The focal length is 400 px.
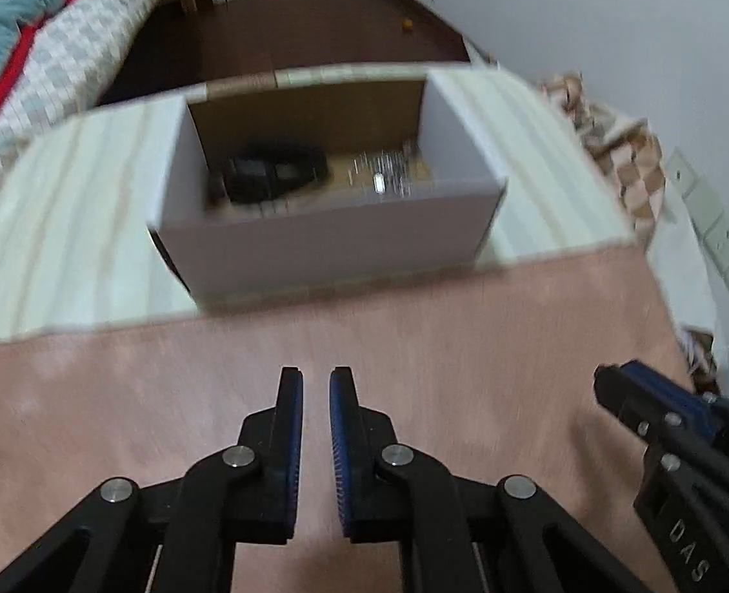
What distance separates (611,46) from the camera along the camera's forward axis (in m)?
0.667

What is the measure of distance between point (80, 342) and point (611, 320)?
0.355m

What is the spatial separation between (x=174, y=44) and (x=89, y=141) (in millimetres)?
1530

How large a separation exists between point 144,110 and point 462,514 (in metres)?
0.431

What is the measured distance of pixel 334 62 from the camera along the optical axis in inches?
48.73

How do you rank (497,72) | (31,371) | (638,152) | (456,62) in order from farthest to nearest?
1. (456,62)
2. (638,152)
3. (497,72)
4. (31,371)

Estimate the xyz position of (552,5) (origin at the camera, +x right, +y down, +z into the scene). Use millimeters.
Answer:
(554, -776, 780)

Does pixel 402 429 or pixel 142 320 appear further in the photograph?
pixel 142 320

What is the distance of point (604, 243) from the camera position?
0.891 feet

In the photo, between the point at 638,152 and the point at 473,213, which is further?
the point at 638,152

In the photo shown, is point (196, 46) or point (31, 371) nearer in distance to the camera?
point (31, 371)

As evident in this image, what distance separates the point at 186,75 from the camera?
1.190m

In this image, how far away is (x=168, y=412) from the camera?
0.191 metres

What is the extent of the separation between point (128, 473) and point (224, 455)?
145 millimetres

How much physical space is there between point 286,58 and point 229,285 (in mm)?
1360

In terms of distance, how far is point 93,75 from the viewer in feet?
1.415

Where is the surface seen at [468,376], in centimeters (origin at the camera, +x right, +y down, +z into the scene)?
(5.9, 4.5, 21.4)

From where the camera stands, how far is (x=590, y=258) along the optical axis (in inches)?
10.33

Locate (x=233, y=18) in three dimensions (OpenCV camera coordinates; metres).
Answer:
(-0.602, -1.360, 1.506)

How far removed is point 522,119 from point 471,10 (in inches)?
48.23

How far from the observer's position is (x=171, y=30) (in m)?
1.457

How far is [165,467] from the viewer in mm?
176

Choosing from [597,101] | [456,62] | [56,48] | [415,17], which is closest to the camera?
[56,48]
